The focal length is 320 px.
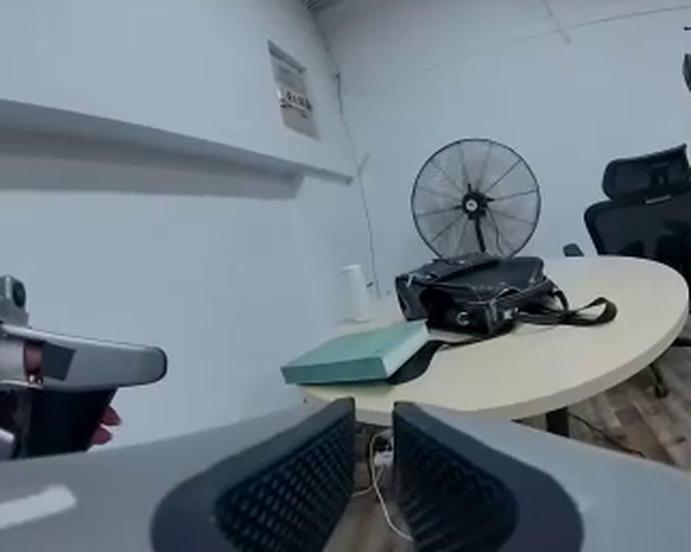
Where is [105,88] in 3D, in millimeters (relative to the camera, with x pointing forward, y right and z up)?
(737, -704, 520)

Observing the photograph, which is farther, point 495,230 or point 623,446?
point 495,230

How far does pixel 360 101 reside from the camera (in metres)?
2.248

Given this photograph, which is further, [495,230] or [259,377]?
[495,230]

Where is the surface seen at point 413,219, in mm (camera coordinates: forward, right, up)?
(2038, 443, 367)

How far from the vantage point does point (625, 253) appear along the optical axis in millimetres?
1001

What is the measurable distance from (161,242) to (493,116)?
205.8 centimetres

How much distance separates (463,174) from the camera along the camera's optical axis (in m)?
1.791

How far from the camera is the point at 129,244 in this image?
0.927m

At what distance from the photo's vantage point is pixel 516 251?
5.671 feet

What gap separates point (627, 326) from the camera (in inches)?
15.70

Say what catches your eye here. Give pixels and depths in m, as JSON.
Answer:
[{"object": "bag", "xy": [482, 294], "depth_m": 0.557}]

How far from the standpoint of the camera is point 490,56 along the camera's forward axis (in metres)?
1.821

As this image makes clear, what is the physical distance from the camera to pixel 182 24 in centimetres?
100.5

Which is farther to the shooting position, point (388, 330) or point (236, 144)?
point (236, 144)

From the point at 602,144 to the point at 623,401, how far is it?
1.556 meters

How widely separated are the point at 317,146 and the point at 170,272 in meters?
1.208

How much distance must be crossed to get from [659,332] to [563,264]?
623 mm
